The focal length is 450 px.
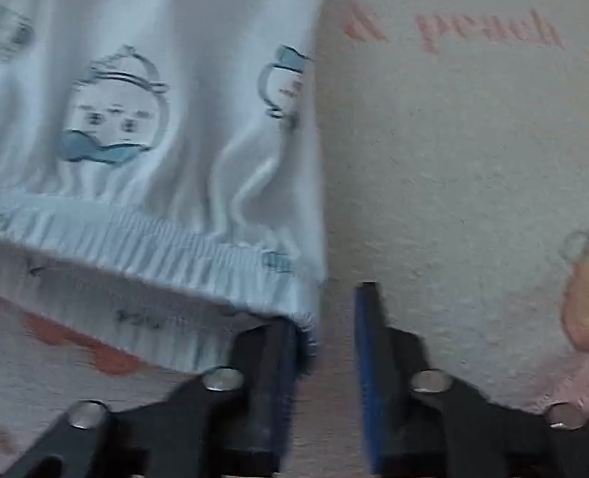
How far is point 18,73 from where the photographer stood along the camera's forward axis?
0.147 metres

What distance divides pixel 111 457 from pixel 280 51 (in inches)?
5.82

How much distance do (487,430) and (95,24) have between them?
0.190 m

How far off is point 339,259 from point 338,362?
0.121 feet

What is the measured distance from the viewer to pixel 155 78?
147 millimetres

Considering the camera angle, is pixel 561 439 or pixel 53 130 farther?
pixel 53 130

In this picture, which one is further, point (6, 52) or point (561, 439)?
point (6, 52)

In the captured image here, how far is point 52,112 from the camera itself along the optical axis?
0.144 meters

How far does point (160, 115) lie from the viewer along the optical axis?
14.2 centimetres

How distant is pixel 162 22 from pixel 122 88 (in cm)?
3.2

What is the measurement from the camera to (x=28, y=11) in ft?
0.505

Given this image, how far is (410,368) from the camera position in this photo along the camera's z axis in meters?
0.085

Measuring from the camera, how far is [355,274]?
160 millimetres

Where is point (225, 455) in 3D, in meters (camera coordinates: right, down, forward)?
(-0.012, 0.038, 0.071)

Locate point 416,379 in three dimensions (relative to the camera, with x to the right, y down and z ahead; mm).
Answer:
(23, 27, 80)

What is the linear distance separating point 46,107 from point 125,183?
0.051 meters

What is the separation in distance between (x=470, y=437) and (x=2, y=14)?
227mm

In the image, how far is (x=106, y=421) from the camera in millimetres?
71

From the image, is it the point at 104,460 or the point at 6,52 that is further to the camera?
the point at 6,52

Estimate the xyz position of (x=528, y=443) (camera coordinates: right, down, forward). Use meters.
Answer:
(0.039, 0.037, 0.064)

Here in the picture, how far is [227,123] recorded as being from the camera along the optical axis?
149 millimetres
